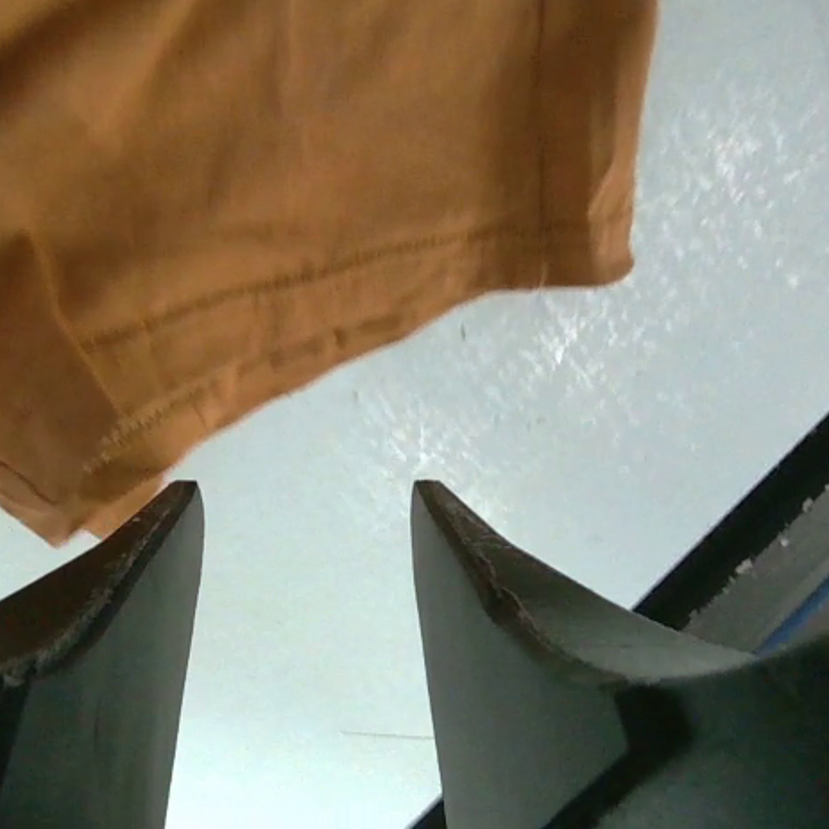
Question: Tell me how far the end effector's fingertips are from the garment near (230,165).
a: 74 millimeters b: 125 millimeters
Answer: a

